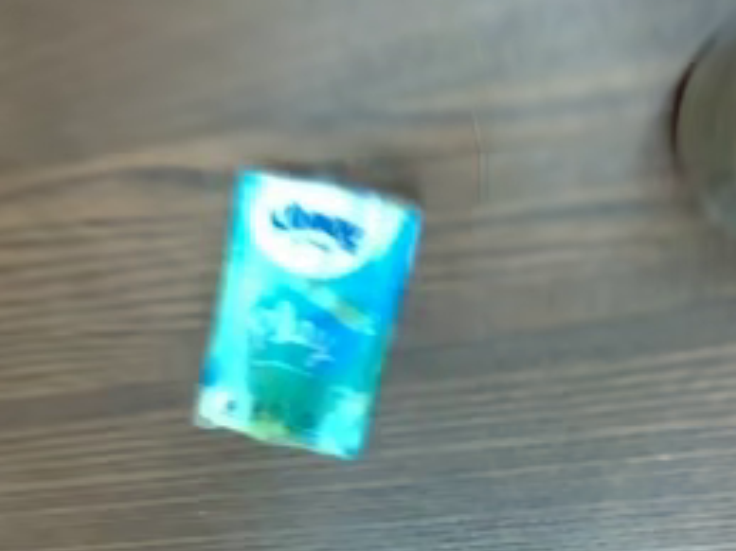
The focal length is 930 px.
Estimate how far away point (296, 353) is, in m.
0.258
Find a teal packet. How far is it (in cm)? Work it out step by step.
Pixel: (325, 234)
Endpoints: (280, 445), (332, 186)
Span in the image = √((332 − 280)² + (445 − 186)²) = 264 px
True span ≈ 7.4 cm
Depth = focal length × true span / span in the image = 930 × 7.4 / 264 = 26.1 cm
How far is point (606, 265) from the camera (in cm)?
26.7
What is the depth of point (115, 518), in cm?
30.5
